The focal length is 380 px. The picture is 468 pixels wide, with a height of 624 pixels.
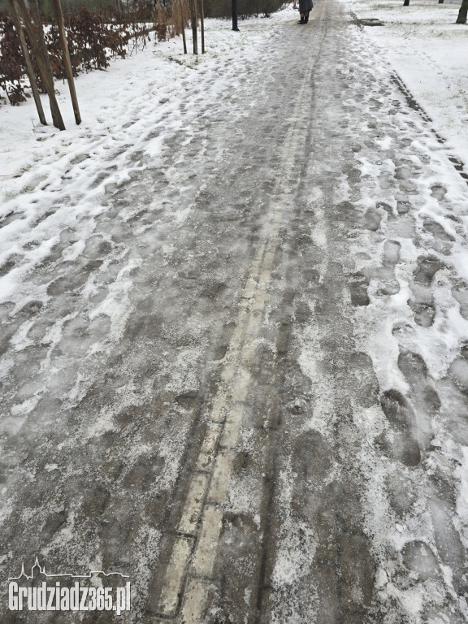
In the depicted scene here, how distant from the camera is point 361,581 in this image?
1559 mm

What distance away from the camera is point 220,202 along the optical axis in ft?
13.9

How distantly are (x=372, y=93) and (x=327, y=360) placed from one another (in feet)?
25.4

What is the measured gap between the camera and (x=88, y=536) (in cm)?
169

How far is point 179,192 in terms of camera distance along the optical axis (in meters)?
4.44

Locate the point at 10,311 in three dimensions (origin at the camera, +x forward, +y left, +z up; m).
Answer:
(2.89, 1.68, 0.00)

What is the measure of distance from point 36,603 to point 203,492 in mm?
763

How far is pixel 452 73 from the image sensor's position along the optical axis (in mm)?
9328

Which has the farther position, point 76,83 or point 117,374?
point 76,83

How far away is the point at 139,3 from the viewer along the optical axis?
53.1ft

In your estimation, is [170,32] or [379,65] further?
[170,32]

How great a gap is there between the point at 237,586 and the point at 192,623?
209 millimetres

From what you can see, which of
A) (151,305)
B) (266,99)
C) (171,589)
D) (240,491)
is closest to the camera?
(171,589)

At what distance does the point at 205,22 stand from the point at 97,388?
21700 mm

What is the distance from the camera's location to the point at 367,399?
225cm

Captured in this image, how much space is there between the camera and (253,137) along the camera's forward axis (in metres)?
5.85

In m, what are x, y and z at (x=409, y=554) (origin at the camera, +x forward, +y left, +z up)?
(1.63, -0.75, -1.03)

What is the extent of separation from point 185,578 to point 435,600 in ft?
3.26

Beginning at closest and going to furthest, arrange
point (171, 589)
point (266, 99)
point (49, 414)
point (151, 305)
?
point (171, 589) → point (49, 414) → point (151, 305) → point (266, 99)

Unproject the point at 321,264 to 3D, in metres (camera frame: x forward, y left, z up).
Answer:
(3.31, -0.75, 0.41)

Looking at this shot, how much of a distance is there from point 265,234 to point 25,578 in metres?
3.02

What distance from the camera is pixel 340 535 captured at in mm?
1685
